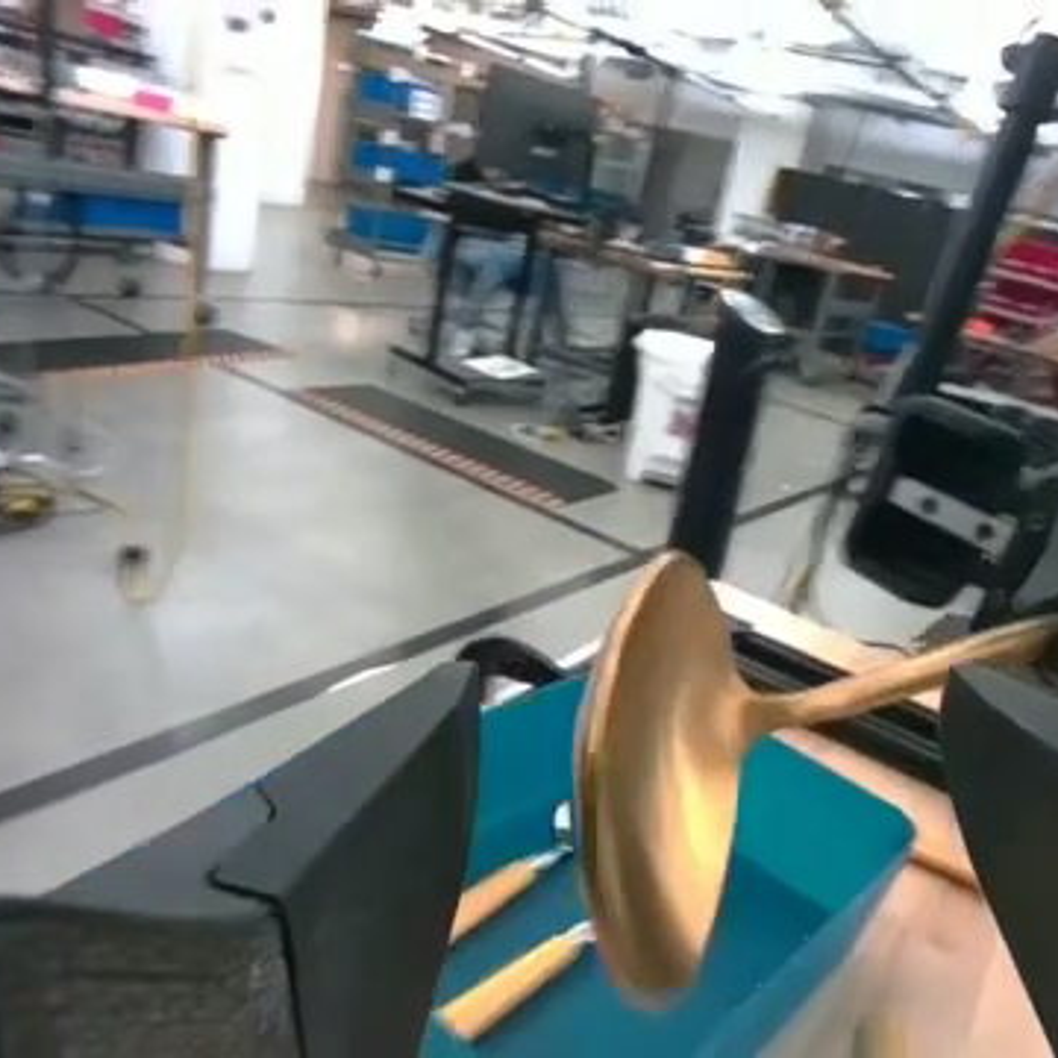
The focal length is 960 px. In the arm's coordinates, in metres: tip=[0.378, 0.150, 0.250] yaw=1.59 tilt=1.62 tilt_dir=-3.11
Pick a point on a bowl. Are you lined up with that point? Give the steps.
Bowl: pixel (665, 771)
Going straight down, the gripper lands at: (691, 788)
Error right in the image ≈ -0.004 m
Error up in the image ≈ 0.001 m
Image right, in the arm's axes = (cos(yaw), sin(yaw)) = (cos(1.59), sin(1.59)) = (-0.019, 1.000)
Image up, in the arm's axes = (-sin(yaw), cos(yaw)) = (-1.000, -0.019)
Move = error right × image right + error up × image up = -0.004 × (-0.019, 1.000) + 0.001 × (-1.000, -0.019) = (-0.001, -0.004) m
Target = tip + move = (0.378, 0.150) + (-0.001, -0.004) = (0.377, 0.146) m
Length of the move = √((-0.001)² + (-0.004)²) = 0.004 m
Lined up (within 0.02 m)? 0.004 < 0.02, so yes
